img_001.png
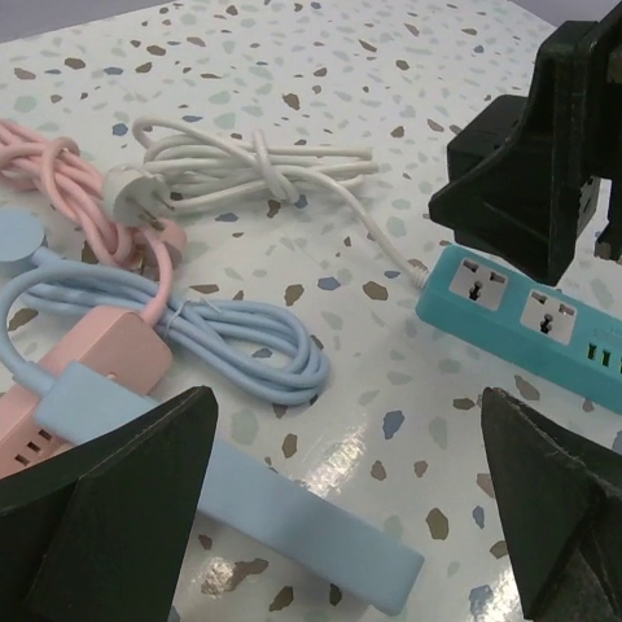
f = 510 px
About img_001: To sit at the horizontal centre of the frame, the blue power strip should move left.
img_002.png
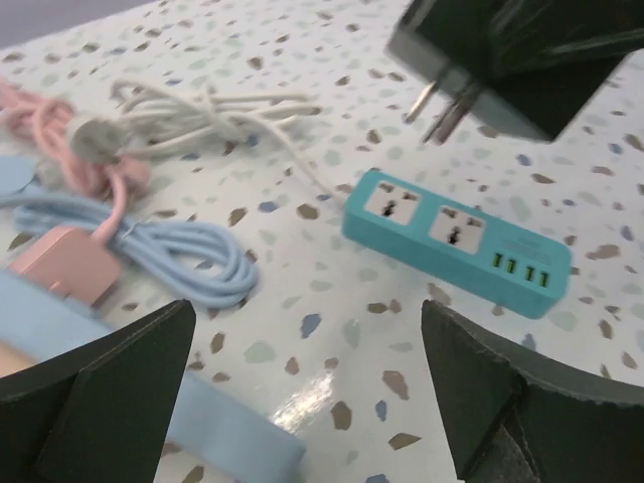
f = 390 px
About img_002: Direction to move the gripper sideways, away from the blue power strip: left.
